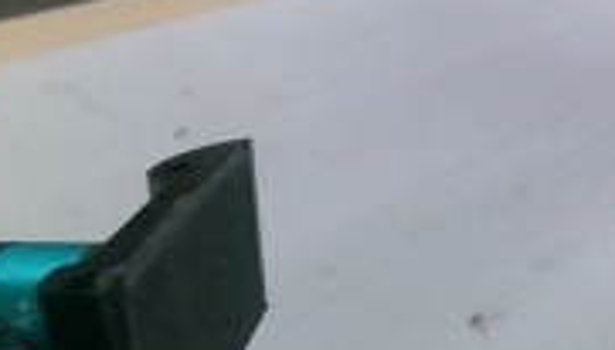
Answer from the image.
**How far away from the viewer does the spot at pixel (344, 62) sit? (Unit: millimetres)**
389 mm.

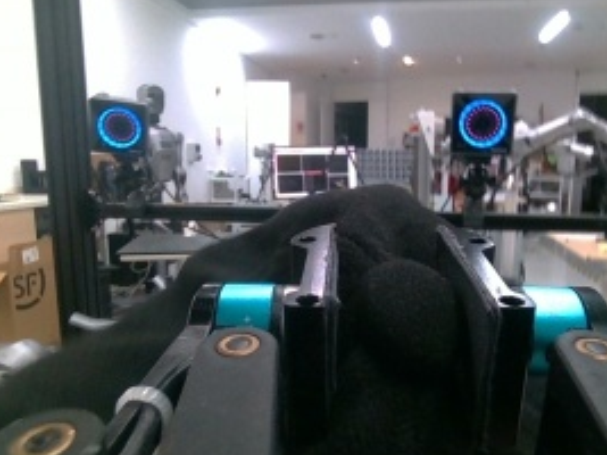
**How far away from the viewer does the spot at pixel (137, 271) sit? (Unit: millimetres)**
4074 mm.

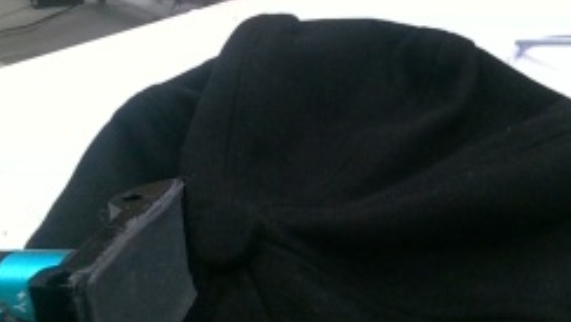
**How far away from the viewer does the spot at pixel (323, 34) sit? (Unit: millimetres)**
234 mm.

